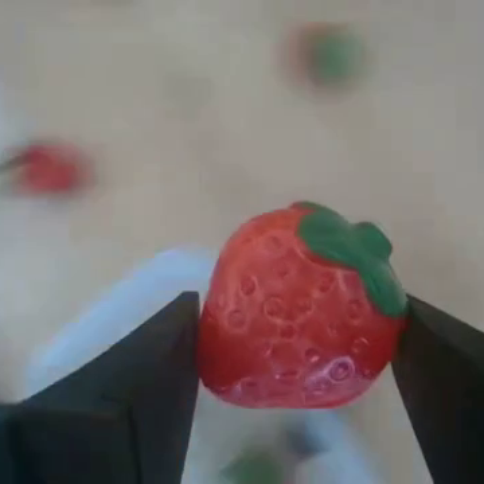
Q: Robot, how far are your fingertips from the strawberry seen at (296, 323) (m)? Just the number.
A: 0.029
